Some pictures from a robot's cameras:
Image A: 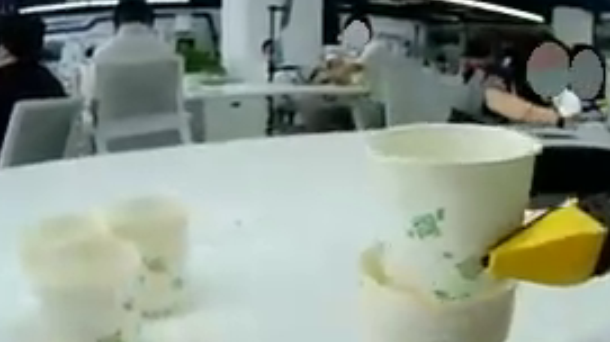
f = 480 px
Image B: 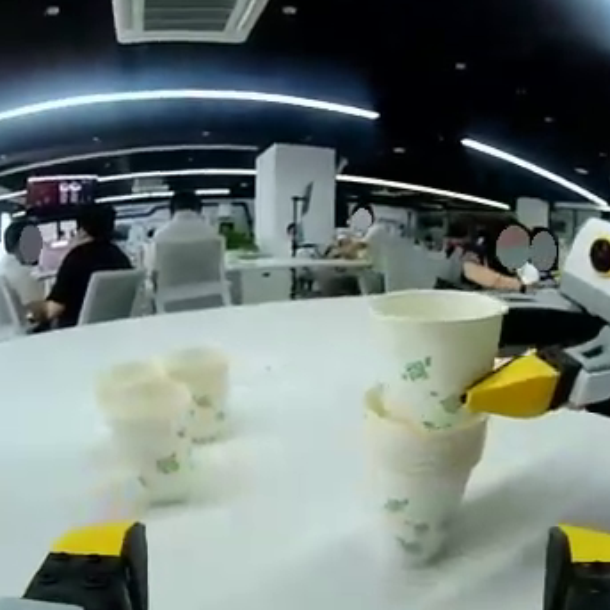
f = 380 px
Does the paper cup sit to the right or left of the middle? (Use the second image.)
right
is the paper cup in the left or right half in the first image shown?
right
